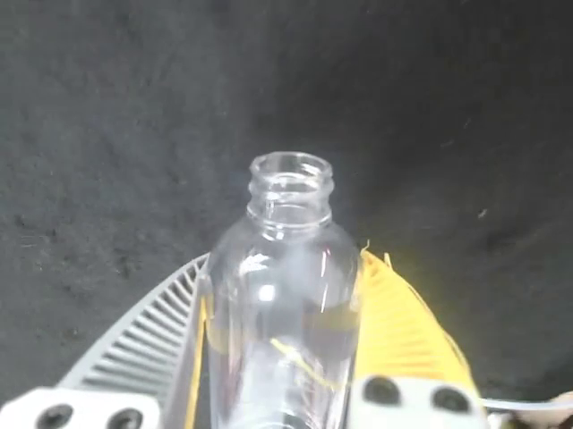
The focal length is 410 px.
**Question:** How far does the surface at x=433, y=328 lie from the point of view of this shot in cm? Format: JSON
**Answer:** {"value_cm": 9.5}

**Question:** Find the distance between the surface at x=433, y=328 and the surface at x=352, y=227. [cm] Format: JSON
**Answer:** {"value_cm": 7.2}

**Question:** Tell me how far into the scene the surface at x=296, y=25 sits, measured from the camera. [cm] Format: JSON
**Answer:** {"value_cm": 13.4}

**Question:** The surface at x=146, y=177 is how far from the camera in cm? Format: JSON
**Answer:** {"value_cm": 15.8}

**Question:** What is the depth value of the surface at x=397, y=178 in cm? Format: JSON
**Answer:** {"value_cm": 15.5}

**Question:** If I'm looking through this camera, how far away is the surface at x=324, y=57 in cm? Format: JSON
**Answer:** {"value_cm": 13.9}

**Question:** Give me the direct distance from the surface at x=397, y=178 to the surface at x=135, y=280. [cm] Format: JSON
**Answer:** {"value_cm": 11.9}

**Question:** Compute the norm of the vector from the surface at x=324, y=57 to the surface at x=296, y=25. [cm] Format: JSON
**Answer:** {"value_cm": 1.4}

